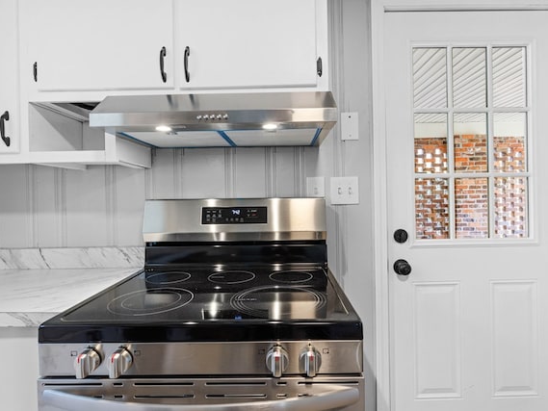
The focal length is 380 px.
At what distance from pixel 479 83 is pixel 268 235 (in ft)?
3.93

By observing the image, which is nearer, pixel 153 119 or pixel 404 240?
pixel 153 119

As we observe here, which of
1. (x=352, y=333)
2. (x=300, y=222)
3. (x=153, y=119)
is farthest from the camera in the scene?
(x=300, y=222)

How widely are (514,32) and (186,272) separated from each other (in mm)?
1794

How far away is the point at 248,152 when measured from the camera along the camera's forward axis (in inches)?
68.5

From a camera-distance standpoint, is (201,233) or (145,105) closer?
(145,105)

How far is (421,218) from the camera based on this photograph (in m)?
1.73

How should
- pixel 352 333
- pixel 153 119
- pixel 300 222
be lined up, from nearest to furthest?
pixel 352 333 < pixel 153 119 < pixel 300 222

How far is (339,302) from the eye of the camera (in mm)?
1119

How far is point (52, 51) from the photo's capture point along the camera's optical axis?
1.38 metres

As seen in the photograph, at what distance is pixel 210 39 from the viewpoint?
4.43 feet

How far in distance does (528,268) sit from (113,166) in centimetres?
195

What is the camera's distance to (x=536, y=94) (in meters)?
1.72

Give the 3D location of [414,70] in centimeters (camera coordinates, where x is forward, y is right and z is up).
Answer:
(172, 64, 61)

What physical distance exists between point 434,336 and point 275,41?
4.66 ft

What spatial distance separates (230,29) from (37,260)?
51.8 inches

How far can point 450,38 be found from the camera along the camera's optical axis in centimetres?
171

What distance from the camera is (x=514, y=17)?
1.70 meters

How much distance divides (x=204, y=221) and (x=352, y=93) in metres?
0.86

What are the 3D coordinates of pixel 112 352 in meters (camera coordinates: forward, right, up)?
(0.96, -0.41, -0.37)

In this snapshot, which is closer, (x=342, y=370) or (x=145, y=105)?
(x=342, y=370)

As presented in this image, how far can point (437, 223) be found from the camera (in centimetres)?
173

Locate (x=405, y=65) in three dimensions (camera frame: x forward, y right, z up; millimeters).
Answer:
(1708, 595, 630)
